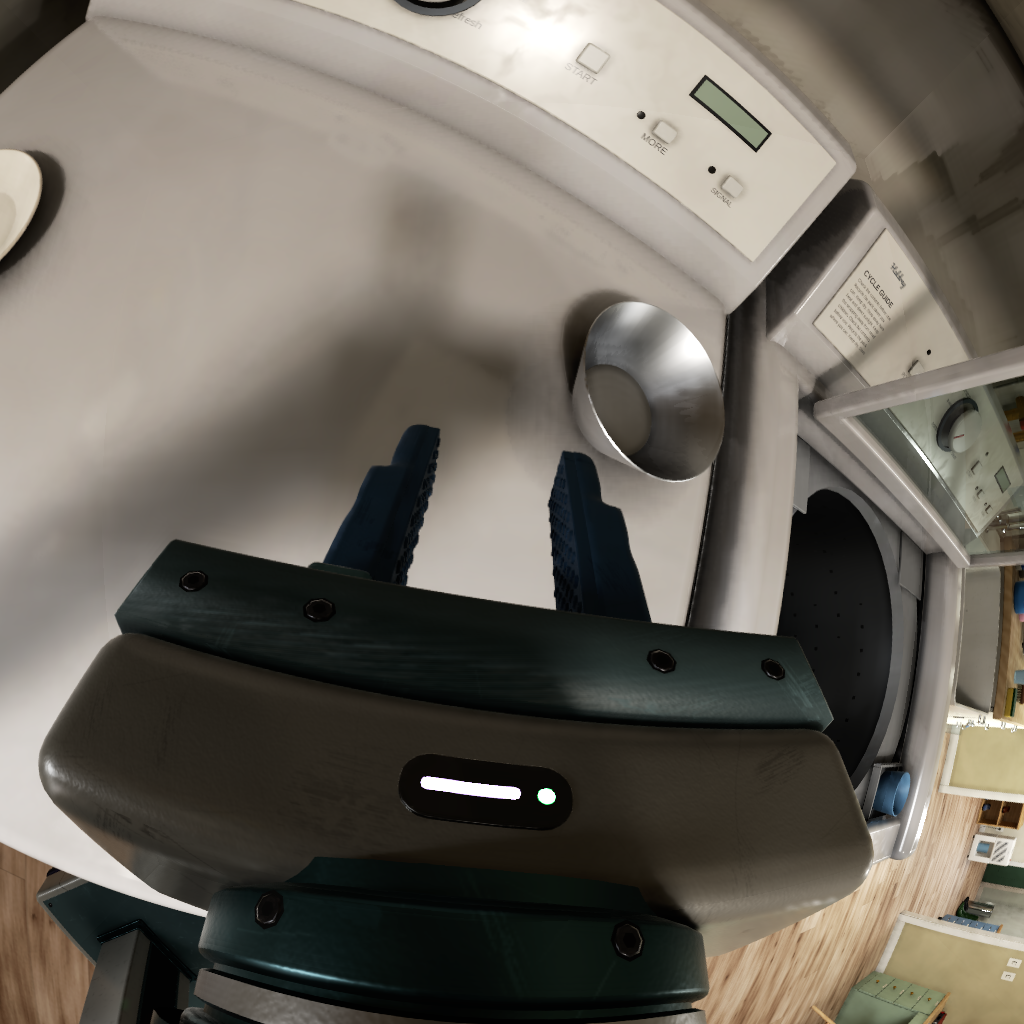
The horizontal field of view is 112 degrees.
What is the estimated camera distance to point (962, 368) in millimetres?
304

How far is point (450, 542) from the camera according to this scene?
28.8cm

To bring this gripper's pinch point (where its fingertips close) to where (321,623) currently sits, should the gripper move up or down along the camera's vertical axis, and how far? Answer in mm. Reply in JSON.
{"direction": "down", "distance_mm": 30}

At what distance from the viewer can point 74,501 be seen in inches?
7.75

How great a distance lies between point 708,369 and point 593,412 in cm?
11.6

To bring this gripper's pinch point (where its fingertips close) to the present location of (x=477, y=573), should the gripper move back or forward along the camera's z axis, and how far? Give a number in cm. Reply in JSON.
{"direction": "forward", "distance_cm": 13.0}

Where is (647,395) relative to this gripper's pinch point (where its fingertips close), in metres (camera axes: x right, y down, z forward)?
(0.104, -0.071, 0.204)

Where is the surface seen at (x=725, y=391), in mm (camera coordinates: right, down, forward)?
(210, -118, 474)

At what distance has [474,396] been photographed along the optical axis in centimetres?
30.6

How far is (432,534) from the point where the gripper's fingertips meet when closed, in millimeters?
129

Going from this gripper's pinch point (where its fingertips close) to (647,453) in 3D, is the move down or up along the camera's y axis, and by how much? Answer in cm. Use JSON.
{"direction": "up", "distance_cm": 2.6}

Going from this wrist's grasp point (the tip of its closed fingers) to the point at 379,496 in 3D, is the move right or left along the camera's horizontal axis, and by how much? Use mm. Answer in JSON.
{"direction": "left", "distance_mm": 26}

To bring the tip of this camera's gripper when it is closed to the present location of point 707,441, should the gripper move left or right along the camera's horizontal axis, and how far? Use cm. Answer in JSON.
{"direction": "right", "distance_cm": 13.7}

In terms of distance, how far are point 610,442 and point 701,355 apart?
11.6 cm

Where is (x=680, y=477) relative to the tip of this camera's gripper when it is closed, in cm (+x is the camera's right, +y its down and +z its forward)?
(10.9, -0.7, 14.7)

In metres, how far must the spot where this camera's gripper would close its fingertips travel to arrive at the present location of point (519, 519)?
0.148

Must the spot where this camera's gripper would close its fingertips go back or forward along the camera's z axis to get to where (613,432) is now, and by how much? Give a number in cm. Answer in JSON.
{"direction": "forward", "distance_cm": 18.6}

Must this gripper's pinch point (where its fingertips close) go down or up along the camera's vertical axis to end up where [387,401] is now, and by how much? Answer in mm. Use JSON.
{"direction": "up", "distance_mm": 47}

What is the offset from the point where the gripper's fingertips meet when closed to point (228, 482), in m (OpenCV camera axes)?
(-0.138, -0.001, 0.074)

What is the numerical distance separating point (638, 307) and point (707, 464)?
11.2 centimetres
